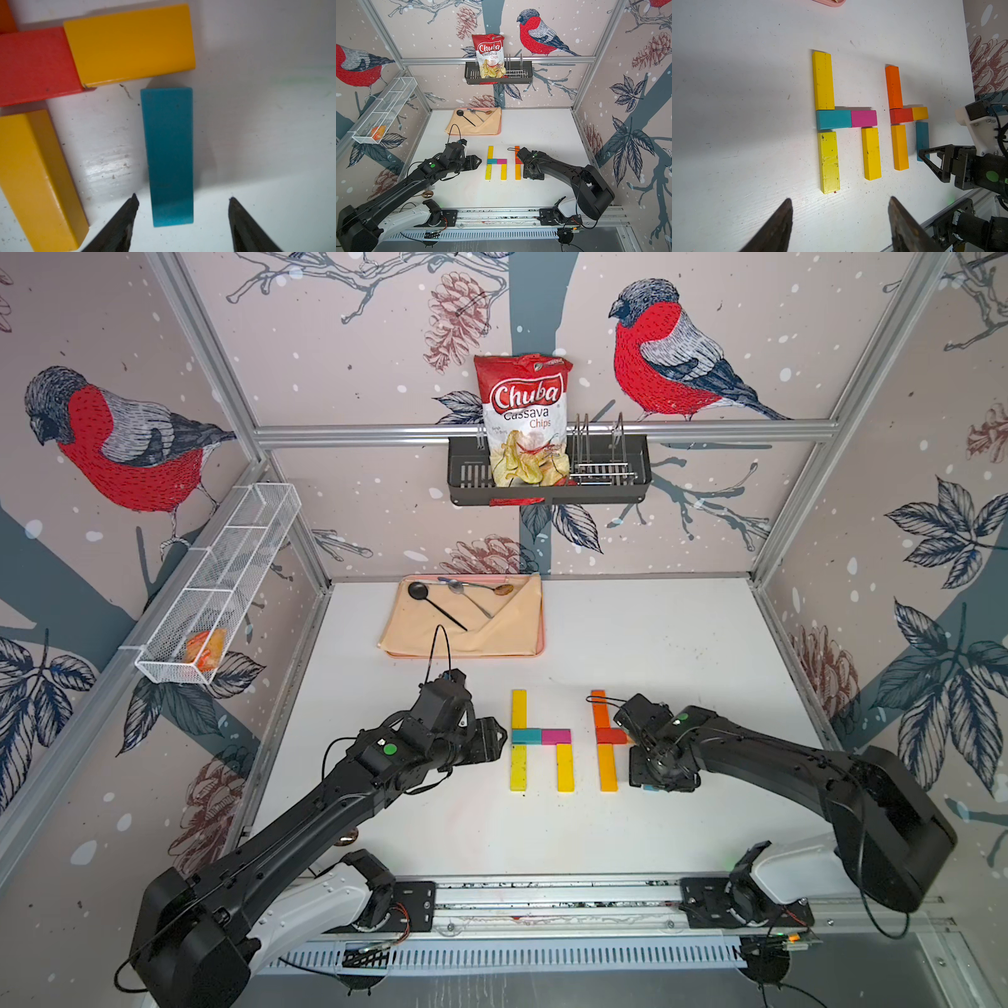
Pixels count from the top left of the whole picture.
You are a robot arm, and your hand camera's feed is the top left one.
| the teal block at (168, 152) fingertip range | 0.037 meters. |
